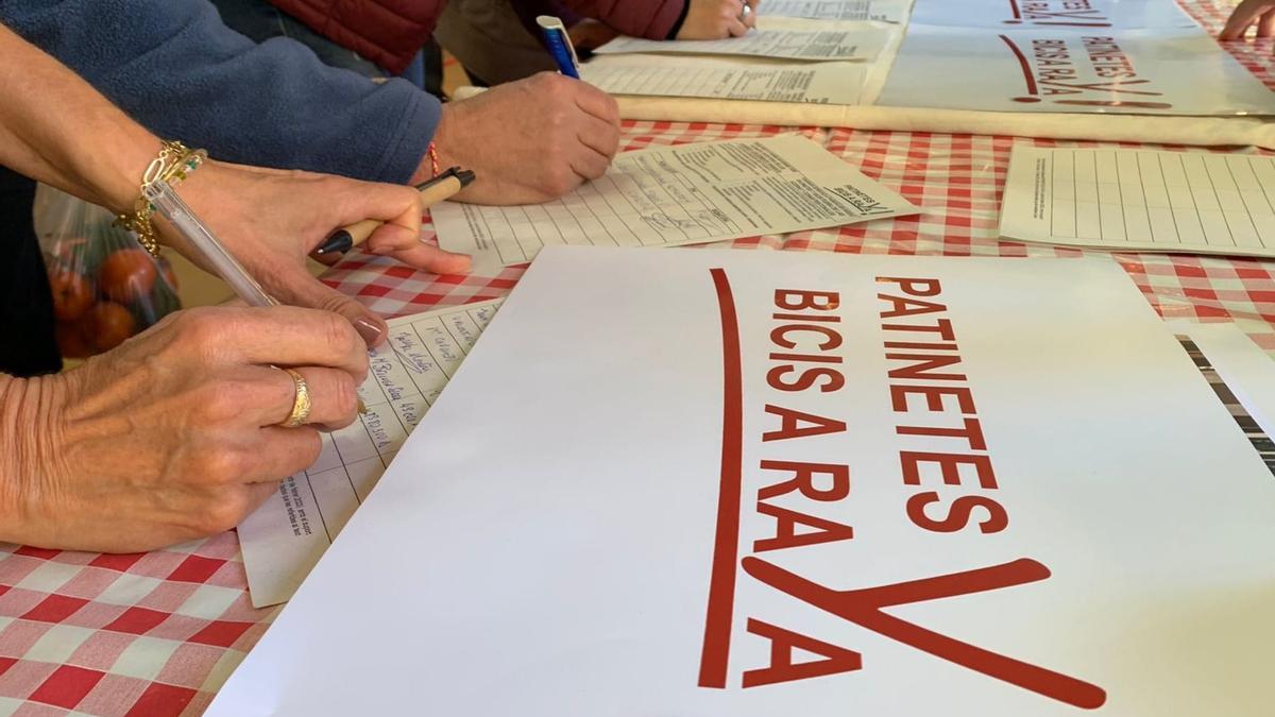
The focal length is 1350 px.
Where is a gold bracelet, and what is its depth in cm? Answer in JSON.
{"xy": [164, 171], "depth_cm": 62.9}
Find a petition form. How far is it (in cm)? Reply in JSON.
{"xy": [677, 203], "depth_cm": 76.1}
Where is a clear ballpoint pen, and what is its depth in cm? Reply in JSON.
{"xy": [209, 246], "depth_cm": 58.2}
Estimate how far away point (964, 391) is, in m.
0.542
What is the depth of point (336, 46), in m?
1.004
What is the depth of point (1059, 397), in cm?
53.5
